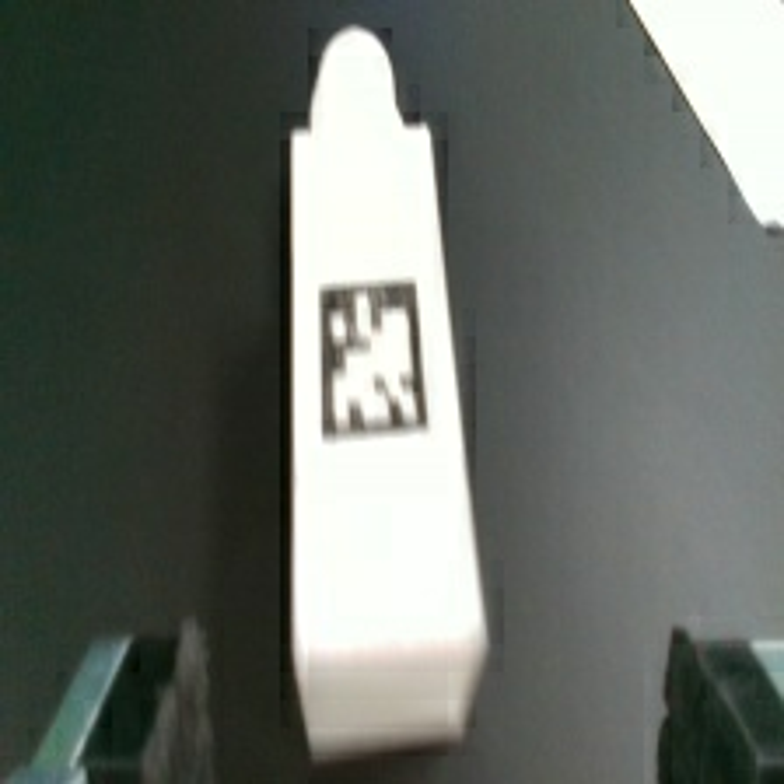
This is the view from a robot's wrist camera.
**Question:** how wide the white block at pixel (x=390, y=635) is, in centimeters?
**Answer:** 3.0 centimetres

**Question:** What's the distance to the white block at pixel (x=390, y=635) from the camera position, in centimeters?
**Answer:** 8.9 centimetres

